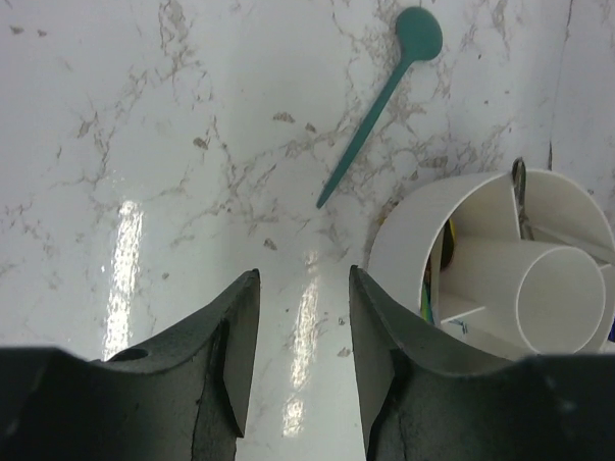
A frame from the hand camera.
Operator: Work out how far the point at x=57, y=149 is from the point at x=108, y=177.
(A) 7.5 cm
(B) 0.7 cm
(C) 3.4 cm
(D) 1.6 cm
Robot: C
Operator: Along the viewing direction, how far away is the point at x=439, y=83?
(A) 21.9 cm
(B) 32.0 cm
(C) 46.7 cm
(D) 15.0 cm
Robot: B
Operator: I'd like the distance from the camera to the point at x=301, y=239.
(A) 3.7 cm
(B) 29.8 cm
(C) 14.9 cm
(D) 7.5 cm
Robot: B
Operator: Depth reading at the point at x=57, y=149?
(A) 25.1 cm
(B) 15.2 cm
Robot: A
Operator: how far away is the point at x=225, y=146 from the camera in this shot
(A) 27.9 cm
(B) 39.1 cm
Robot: A
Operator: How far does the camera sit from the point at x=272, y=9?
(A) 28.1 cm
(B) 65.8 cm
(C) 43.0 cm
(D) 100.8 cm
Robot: A
